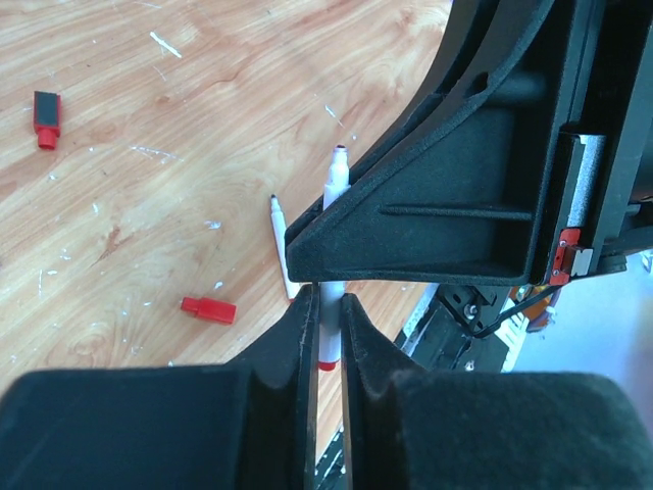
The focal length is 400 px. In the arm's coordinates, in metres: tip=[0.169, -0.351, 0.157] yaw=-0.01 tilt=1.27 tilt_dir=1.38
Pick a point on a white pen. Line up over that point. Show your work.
White pen: pixel (332, 290)
Spot straight below the gripper: (228, 338)
Offset right in the picture ~ -0.006 m, after correcting for the viewing angle (in raw pixels, the point is right of the landing spot)
Offset up in the picture ~ -0.001 m
Picture right, in the arm's axes = (cos(yaw), sin(yaw)) = (cos(-0.01), sin(-0.01)) = (1.000, -0.010)
Picture up, in the arm's axes = (-sin(yaw), cos(yaw)) = (0.010, 1.000)
Move = offset right * picture right + offset up * picture up = -0.006 * (1.000, -0.010) + (-0.001) * (0.010, 1.000) = (-0.006, -0.001) m
Target = tip + move = (0.169, -0.351) + (-0.006, -0.001) = (0.163, -0.352) m
Length of the move = sqrt((-0.006)**2 + (-0.001)**2) = 0.006 m
Already lined up (within 0.02 m)? 0.006 < 0.02, so yes
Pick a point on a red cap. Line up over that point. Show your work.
Red cap: pixel (207, 308)
Spot straight below the gripper: (228, 338)
Offset right in the picture ~ -0.018 m
Offset up in the picture ~ 0.016 m
Picture right, in the arm's axes = (cos(yaw), sin(yaw)) = (cos(-0.01), sin(-0.01)) = (1.000, -0.010)
Picture up, in the arm's axes = (-sin(yaw), cos(yaw)) = (0.010, 1.000)
Move = offset right * picture right + offset up * picture up = -0.018 * (1.000, -0.010) + 0.016 * (0.010, 1.000) = (-0.018, 0.016) m
Target = tip + move = (0.169, -0.351) + (-0.018, 0.016) = (0.151, -0.335) m
Length of the move = sqrt((-0.018)**2 + 0.016**2) = 0.024 m
Already lined up (within 0.02 m)? 0.024 >= 0.02, so no
